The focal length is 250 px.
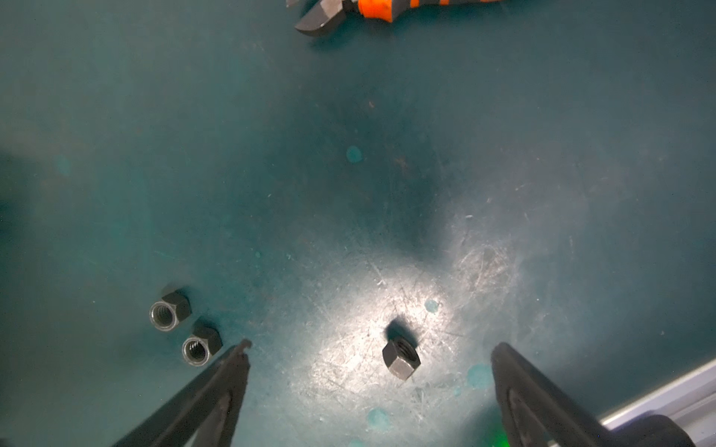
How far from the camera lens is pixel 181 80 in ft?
0.535

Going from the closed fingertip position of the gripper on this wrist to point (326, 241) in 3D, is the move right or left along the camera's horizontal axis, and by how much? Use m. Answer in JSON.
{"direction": "left", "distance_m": 0.027}

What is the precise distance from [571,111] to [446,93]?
6.9 centimetres

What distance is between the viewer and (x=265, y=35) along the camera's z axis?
15.3 centimetres

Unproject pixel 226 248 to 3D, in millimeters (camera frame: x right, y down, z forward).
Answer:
(-99, 21, 174)

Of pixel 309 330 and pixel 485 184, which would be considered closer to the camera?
pixel 485 184

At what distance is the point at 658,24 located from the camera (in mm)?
130

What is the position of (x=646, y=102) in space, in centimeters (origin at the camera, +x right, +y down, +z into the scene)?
(14.9, -5.7, 13.5)

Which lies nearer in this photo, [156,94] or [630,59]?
[630,59]

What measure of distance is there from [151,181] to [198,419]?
0.170 m

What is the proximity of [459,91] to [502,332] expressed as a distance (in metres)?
0.140

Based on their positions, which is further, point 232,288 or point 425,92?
point 232,288

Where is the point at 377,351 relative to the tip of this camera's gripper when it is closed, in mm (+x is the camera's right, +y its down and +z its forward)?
(7, 35, 76)

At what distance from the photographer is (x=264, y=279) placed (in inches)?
6.83

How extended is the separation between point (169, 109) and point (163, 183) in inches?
1.83

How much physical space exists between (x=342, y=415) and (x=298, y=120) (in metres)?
0.192

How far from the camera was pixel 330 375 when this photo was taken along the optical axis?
177 mm

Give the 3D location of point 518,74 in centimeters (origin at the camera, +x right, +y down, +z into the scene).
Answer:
(8.3, -7.4, 14.0)

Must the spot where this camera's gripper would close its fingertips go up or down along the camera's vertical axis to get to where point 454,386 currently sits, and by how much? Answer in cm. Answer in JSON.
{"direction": "down", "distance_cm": 5.5}

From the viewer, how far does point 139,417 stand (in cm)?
20.1

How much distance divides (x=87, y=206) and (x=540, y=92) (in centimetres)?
30.9

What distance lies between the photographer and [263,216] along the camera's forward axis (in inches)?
6.61

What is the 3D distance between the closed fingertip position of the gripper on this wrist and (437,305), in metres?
0.081

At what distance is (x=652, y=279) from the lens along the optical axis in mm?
145

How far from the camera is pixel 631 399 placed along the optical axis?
15.5 centimetres
